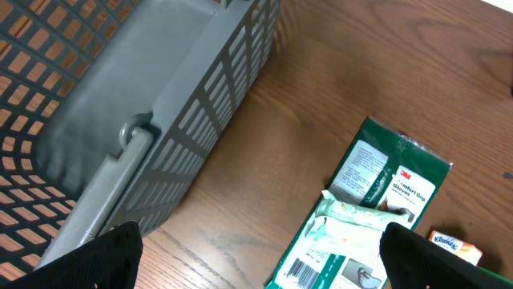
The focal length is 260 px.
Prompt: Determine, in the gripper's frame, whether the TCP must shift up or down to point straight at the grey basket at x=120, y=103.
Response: down

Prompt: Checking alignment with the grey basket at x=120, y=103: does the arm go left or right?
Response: left

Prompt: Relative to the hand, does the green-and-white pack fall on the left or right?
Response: right

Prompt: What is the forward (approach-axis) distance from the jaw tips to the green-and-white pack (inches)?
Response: 9.8 inches

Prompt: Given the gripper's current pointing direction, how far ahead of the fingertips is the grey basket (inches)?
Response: 12.5 inches

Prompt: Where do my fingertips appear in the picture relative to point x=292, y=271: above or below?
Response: above

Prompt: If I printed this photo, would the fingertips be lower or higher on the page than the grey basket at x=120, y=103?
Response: lower

